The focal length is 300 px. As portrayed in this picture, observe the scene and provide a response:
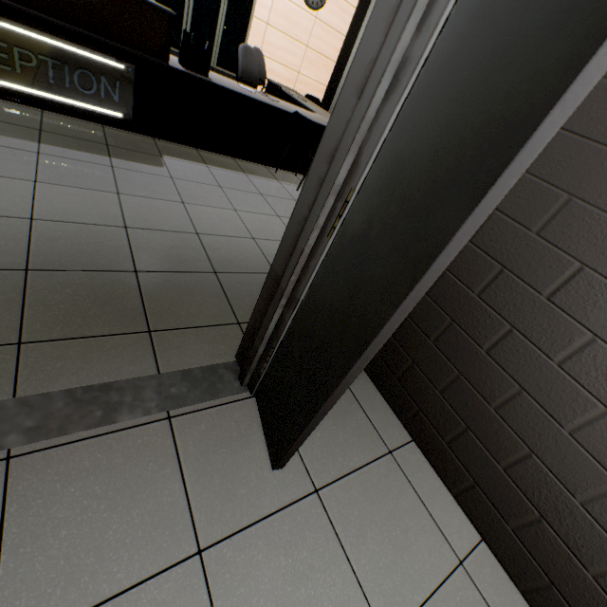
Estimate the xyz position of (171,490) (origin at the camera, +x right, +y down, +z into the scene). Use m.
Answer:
(-0.49, 0.69, 1.11)

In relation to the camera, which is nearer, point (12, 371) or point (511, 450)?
point (12, 371)

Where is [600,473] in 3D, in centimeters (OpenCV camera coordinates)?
(107, 61, 110)

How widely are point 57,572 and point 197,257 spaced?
68.7 inches

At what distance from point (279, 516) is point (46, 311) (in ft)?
4.61

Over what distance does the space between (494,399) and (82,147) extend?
370 cm

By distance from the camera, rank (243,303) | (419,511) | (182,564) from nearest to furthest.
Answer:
1. (182,564)
2. (419,511)
3. (243,303)

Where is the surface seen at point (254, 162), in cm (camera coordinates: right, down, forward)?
(-70, -202, 434)

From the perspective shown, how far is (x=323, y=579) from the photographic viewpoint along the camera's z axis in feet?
3.59

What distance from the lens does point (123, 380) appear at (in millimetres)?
1341

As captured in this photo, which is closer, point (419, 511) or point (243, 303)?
point (419, 511)

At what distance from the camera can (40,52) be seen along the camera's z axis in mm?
2740

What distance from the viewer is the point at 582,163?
1.10m

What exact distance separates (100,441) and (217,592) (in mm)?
658

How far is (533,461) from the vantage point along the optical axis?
1261 mm

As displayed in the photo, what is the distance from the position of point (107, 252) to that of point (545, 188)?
90.1 inches

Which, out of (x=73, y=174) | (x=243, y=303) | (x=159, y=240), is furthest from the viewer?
(x=73, y=174)

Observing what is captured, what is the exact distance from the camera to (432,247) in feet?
2.19

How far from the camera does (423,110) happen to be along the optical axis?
71cm

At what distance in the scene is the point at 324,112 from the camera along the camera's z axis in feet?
19.5

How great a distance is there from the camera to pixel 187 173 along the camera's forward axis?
324cm

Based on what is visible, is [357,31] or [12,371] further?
[357,31]

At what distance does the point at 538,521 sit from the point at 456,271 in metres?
1.10
